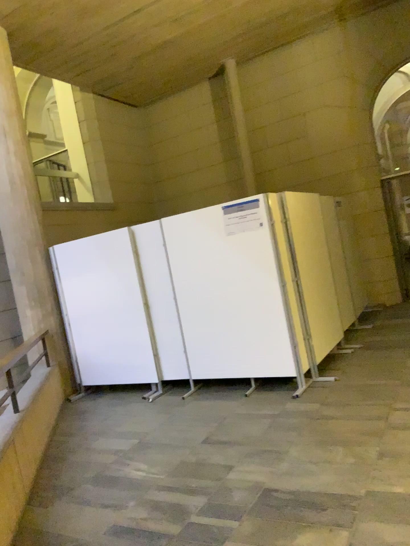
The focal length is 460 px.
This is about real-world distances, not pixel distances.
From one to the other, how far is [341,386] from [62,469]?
253cm

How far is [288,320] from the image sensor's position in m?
4.41

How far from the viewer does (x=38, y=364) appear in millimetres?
4492

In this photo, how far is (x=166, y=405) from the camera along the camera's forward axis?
4652 millimetres

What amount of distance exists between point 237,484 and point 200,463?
45cm

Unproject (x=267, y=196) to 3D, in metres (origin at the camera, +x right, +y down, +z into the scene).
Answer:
(0.62, -0.70, 4.51)

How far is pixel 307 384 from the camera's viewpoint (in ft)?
14.7

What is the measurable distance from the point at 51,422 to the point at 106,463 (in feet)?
3.88

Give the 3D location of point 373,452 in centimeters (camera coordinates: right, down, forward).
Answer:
(110, 120, 295)

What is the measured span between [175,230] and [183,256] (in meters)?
0.29

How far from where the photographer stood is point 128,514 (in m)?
2.76

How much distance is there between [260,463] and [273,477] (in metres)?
0.23

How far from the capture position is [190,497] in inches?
111

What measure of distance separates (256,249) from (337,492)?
239cm

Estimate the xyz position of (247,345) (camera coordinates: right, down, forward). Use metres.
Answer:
(0.44, 0.80, 4.62)

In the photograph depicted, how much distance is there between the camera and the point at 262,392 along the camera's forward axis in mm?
4496

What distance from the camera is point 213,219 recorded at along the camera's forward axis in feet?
15.2

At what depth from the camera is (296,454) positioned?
3.11 meters
